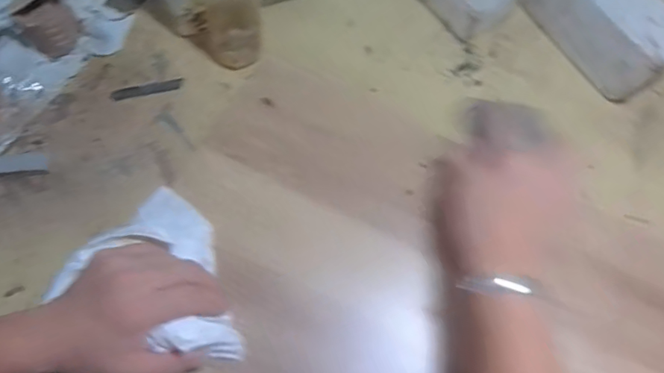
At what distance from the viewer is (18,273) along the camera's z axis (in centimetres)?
59.8

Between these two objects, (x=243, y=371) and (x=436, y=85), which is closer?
(x=243, y=371)

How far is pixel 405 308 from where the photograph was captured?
43.3 centimetres

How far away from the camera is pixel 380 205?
47.1 cm

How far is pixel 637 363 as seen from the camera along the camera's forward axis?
424mm

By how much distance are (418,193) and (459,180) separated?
0.047m

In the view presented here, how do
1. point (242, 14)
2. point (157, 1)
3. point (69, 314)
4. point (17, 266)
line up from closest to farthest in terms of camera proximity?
point (69, 314) → point (17, 266) → point (242, 14) → point (157, 1)

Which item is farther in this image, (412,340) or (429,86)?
(429,86)

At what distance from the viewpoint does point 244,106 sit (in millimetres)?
514

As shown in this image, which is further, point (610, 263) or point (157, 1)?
point (157, 1)

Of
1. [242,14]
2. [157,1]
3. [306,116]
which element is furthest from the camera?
[157,1]

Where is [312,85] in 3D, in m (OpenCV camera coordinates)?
(-0.022, -0.111, 0.545)

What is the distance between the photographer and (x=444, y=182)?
0.473 metres

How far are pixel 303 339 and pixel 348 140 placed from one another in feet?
0.659

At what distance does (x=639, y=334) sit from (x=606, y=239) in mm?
85

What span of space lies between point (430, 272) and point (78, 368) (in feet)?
0.955

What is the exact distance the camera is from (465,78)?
0.737m

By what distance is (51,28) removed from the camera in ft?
2.388

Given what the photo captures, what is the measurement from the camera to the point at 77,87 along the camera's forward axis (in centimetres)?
72.0

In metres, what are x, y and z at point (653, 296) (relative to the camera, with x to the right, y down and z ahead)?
(0.289, 0.099, 0.448)

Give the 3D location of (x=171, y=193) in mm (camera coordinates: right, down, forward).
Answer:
(-148, 7, 459)

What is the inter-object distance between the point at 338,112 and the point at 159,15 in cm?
40.3

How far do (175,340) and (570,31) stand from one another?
0.684 meters
